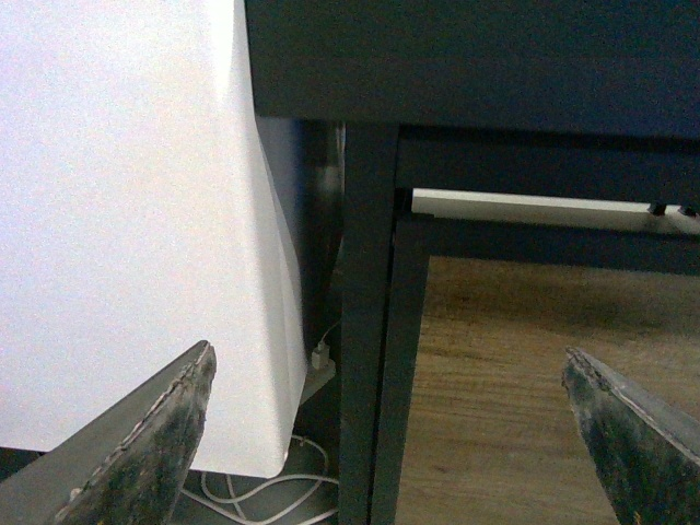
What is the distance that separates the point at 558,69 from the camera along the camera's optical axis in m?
0.197

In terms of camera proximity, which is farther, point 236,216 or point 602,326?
point 602,326

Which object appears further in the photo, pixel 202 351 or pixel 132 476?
pixel 202 351

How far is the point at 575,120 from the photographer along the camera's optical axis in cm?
20.8

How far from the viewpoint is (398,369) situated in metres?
0.372

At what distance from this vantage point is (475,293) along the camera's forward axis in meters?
0.334

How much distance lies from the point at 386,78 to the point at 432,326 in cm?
21.0

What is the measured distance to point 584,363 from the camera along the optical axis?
93mm

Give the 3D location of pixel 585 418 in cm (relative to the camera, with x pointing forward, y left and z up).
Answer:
(9.2, -5.0, -3.2)

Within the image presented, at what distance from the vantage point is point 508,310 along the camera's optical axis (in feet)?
1.109

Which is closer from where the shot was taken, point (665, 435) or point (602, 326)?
point (665, 435)

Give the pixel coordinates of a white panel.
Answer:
(121, 219)

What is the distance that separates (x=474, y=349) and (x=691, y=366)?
17.1cm

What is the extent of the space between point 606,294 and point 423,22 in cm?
24.0

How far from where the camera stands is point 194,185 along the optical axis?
9.78 inches

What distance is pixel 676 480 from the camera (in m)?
0.070

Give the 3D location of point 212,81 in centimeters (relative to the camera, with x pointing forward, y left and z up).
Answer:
(21.5, 6.8, 9.2)

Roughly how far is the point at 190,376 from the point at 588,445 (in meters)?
0.083
